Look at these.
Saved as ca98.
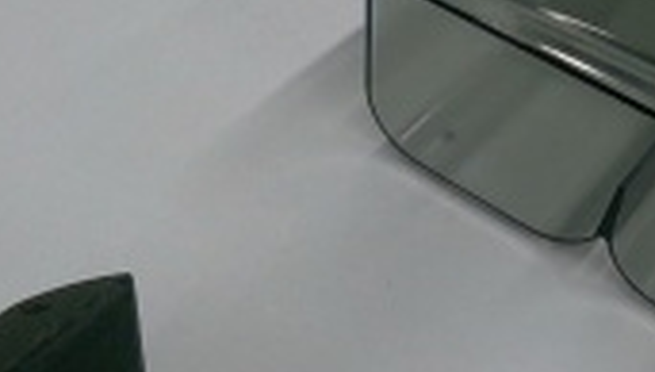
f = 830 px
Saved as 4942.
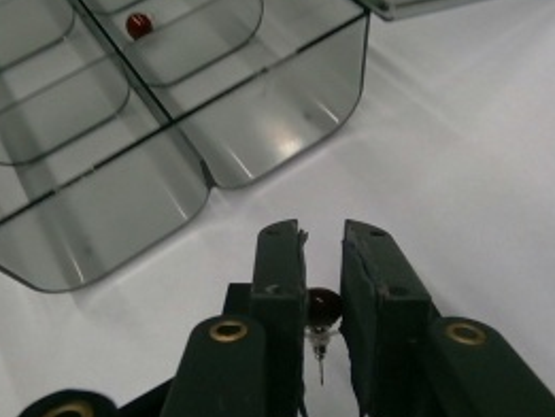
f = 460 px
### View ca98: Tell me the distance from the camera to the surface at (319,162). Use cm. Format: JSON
{"estimate_cm": 19.1}

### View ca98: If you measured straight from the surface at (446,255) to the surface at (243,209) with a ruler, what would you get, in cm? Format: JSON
{"estimate_cm": 4.4}

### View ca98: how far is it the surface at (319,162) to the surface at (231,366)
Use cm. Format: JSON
{"estimate_cm": 5.4}

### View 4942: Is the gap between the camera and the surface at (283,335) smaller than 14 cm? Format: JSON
{"estimate": true}

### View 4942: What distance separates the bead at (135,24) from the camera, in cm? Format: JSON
{"estimate_cm": 19.4}

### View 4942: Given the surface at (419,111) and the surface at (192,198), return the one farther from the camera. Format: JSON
{"estimate": "surface at (419,111)"}

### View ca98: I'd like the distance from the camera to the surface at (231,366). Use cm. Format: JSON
{"estimate_cm": 15.7}

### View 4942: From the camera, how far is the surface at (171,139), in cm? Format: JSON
{"estimate_cm": 11.8}

